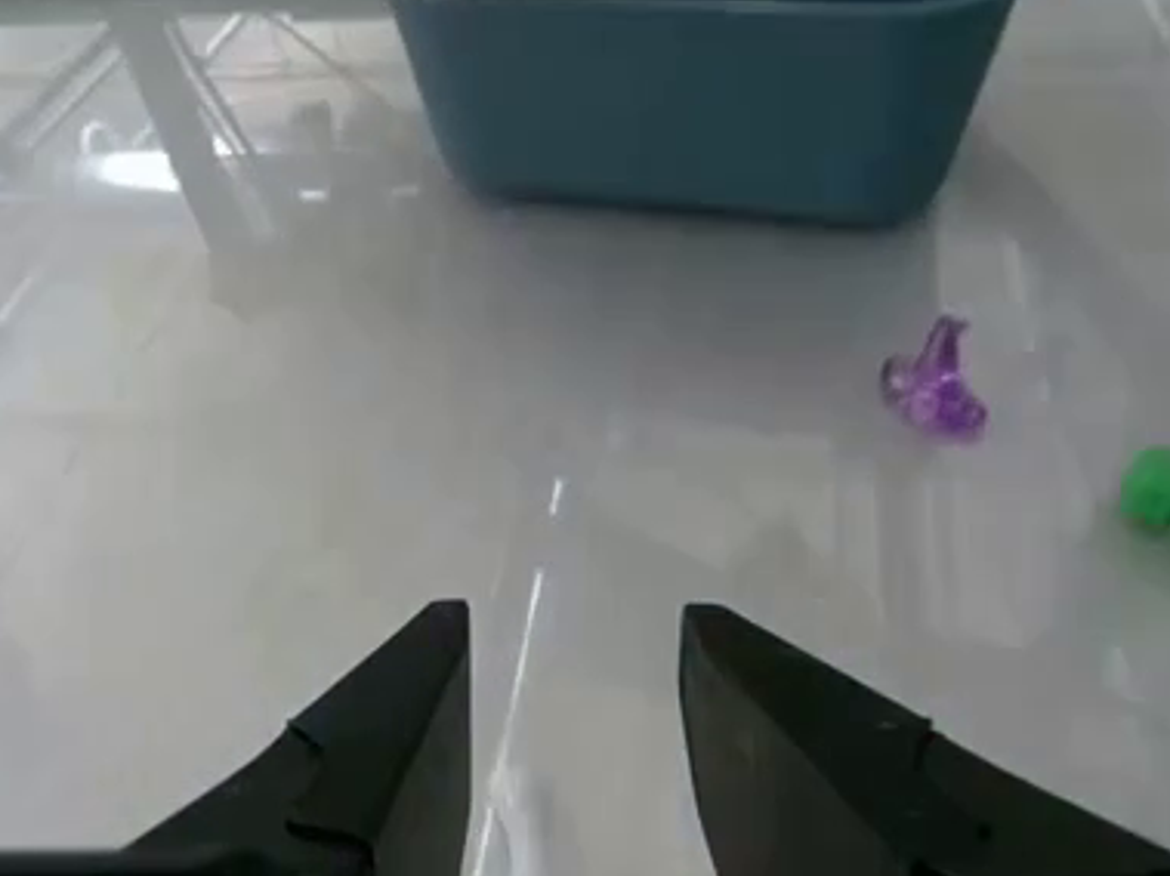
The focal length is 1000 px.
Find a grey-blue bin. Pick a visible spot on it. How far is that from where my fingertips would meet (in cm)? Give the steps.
Where the fingertips would meet: pixel (580, 646), depth ~ 11.0 cm
Grey-blue bin: pixel (708, 47), depth ~ 22.2 cm
Ahead = object depth - fingertip depth = 22.2 - 11.0 = 11.2 cm
Right of the fingertips ~ 3.9 cm
Down from the fingertips ~ -11.3 cm
Total distance = sqrt(ahead**2 + right**2 + down**2) = sqrt(11.2**2 + 3.9**2 + (-11.3)**2) = 16.4 cm
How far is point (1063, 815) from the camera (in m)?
0.06
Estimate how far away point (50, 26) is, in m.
0.41
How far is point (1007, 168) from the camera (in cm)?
26.5
